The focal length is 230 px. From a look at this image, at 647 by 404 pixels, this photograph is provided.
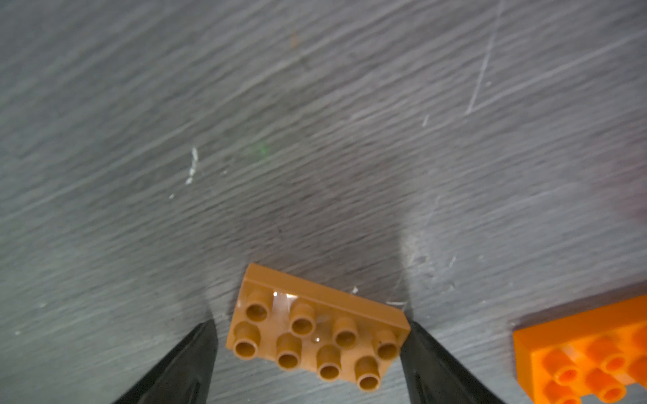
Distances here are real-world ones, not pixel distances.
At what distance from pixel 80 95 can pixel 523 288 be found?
15.9cm

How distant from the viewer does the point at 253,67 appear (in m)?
0.063

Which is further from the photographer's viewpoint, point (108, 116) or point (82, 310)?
point (82, 310)

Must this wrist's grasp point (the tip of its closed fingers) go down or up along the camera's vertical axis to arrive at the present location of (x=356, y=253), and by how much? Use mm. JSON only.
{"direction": "up", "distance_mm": 34}

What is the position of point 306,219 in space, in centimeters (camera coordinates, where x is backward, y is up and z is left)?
(-7.7, -0.5, 0.3)

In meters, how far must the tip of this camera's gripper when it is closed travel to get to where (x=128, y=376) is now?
0.090

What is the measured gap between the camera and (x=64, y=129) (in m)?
0.069

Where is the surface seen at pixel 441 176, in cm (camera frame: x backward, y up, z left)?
(-7.1, 0.8, -4.0)

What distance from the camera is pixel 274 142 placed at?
0.069 metres

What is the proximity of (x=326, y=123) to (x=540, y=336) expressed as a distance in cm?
11.1

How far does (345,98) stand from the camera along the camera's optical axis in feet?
0.213

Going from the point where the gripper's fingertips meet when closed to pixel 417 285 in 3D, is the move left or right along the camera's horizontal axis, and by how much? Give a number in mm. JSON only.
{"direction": "right", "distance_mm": 38}

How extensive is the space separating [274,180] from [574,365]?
0.411 ft

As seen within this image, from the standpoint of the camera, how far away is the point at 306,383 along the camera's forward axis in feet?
0.336

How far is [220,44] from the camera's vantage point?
0.061 m

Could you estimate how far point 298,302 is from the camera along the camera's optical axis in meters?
0.079

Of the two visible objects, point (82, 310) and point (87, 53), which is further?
point (82, 310)

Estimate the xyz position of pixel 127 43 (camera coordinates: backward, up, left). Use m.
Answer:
(-0.062, 0.041, 0.051)

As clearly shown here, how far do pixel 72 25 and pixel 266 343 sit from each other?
10.8 cm

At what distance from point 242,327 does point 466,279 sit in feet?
0.273

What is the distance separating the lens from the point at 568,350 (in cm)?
8.4

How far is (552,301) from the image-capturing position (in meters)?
0.086

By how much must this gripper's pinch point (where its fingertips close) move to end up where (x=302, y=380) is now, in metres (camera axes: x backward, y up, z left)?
(-0.007, -0.024, 0.006)

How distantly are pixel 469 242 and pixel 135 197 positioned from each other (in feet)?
0.376

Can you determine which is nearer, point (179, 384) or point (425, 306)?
point (179, 384)
